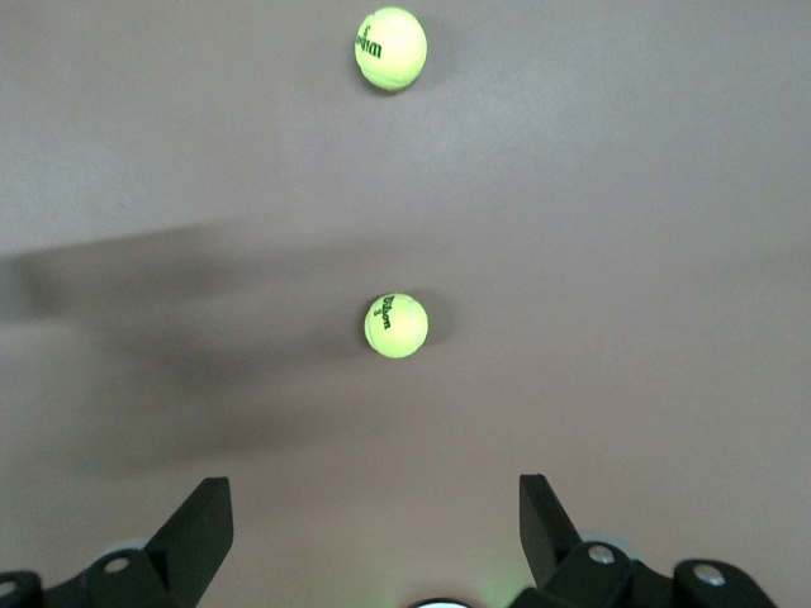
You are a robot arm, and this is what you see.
Query: The tennis ball @ (395, 317) relative to the end effector axis, up/down, as seen from the wrist camera?
Result: 8mm up
Query: Estimate how much forward motion is left before the fingertips come level with the tennis ball @ (395, 317).
Result: 350mm
